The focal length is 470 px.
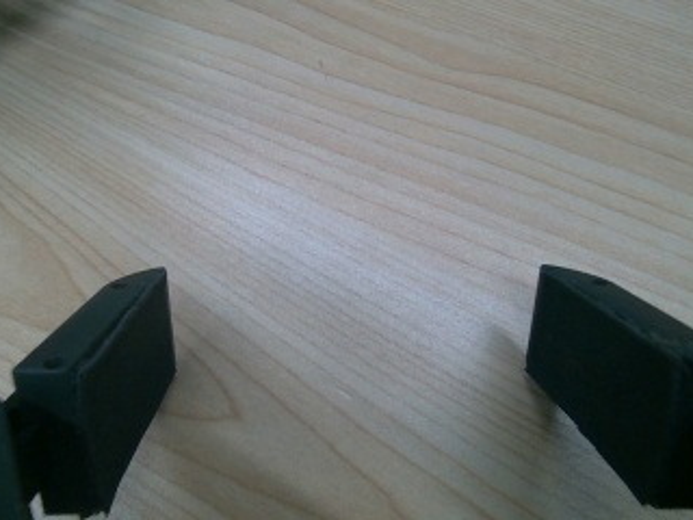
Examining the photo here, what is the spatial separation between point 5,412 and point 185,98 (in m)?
0.137

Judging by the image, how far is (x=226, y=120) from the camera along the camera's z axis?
6.38 inches

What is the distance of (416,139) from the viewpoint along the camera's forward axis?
161 millimetres

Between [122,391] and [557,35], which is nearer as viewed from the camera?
[122,391]

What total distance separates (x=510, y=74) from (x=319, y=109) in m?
0.072

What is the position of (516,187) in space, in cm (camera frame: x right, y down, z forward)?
(5.3, -2.3, 15.3)

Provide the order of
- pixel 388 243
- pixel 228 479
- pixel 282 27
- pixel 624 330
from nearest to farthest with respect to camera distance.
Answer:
pixel 624 330, pixel 228 479, pixel 388 243, pixel 282 27

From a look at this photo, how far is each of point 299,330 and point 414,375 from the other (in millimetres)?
33

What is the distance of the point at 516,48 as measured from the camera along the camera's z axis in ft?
0.605

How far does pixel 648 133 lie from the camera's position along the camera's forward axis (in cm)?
16.7

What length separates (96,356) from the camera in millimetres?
64

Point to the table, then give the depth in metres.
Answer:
(371,163), 0.156 metres

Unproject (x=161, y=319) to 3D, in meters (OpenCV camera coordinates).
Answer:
(-0.036, 0.012, 0.090)

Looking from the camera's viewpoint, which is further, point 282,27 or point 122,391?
point 282,27

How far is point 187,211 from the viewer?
145mm

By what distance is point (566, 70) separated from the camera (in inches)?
7.08

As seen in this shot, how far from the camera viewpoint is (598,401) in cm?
7.7

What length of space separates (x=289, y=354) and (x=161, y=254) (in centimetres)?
5.0
